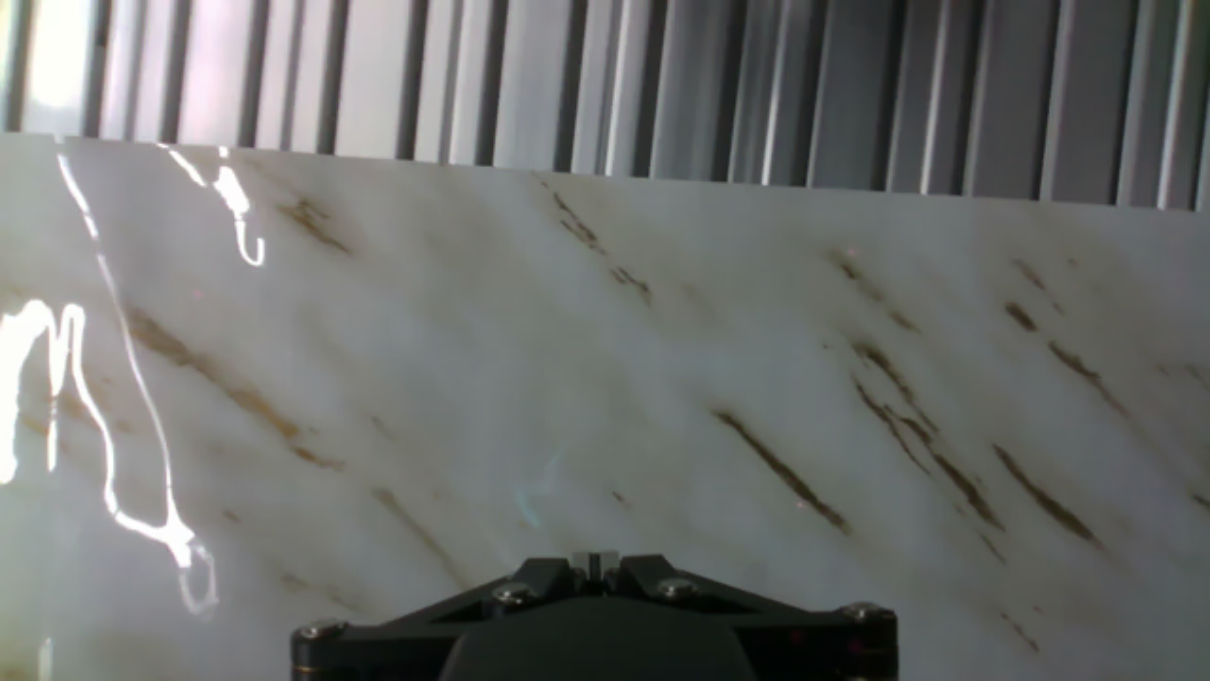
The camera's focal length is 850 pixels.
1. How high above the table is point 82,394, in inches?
0.0 inches
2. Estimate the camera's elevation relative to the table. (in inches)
17.1 inches
